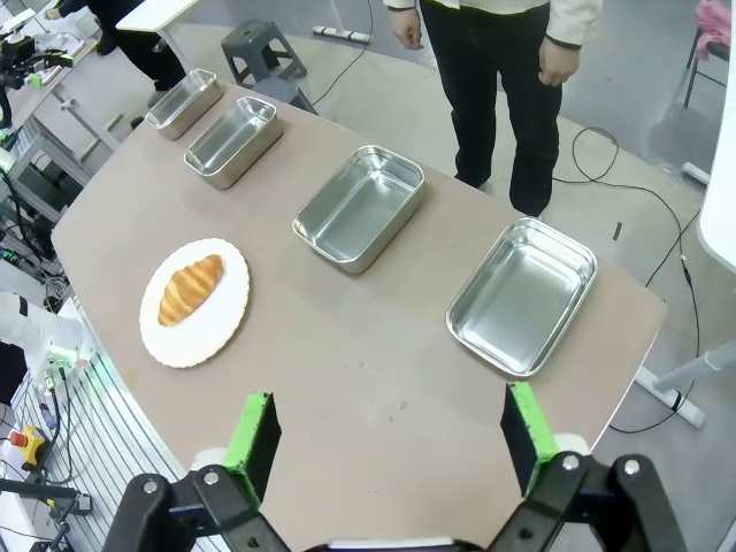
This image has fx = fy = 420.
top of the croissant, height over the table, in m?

Its top is 0.036 metres up.

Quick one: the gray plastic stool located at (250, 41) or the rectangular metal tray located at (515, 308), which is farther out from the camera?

The gray plastic stool is the farther one.

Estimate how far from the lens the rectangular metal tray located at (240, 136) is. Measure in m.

Roughly 0.785 metres from the viewpoint.

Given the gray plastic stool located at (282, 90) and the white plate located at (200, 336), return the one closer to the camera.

Should be the white plate.

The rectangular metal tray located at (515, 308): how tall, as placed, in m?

It's 0.046 metres tall.

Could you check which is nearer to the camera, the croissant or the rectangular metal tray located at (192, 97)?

It's the croissant.

